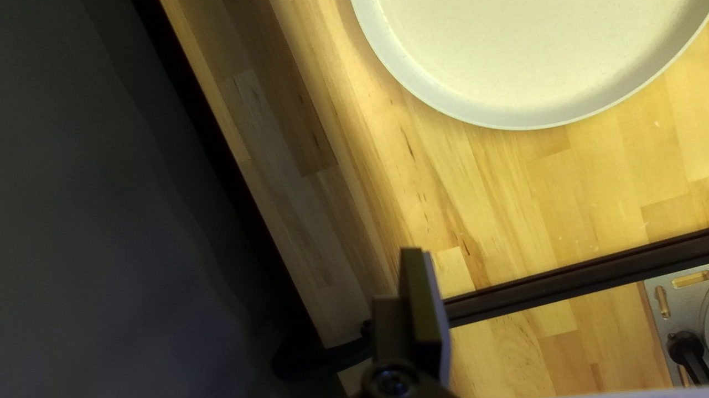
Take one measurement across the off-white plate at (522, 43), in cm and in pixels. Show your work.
True size ~ 21.4 cm
Edges: (371, 45), (687, 45)
Apparent size = 687 - 371 = 316 px
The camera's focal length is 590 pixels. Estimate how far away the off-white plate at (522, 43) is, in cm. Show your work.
Depth = focal length * true size / apparent size = 590 * 21.4 / 316 = 40.0 cm
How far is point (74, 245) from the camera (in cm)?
45.2
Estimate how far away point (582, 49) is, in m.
0.41
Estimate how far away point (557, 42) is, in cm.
41.3
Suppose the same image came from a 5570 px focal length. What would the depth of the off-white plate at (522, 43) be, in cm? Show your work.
Depth = focal length * true size / apparent size = 5570 * 21.4 / 316 = 377.2 cm
